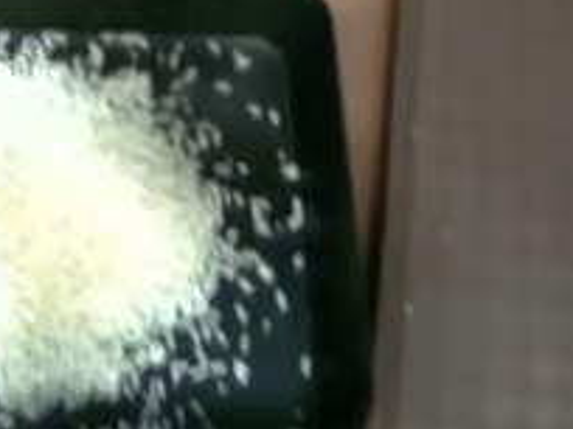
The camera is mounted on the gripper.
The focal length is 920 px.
Prompt: Camera distance of the spot at column 307, row 267? Roughly is fine.
Response: 353 mm.

Prompt: Looking at this photo, what's the depth of the spot at column 391, row 273? Roughly is fine.
Response: 359 mm.

Prompt: Is the spot at column 526, row 43 more than 200 mm from where the picture was taken?
Response: Yes.

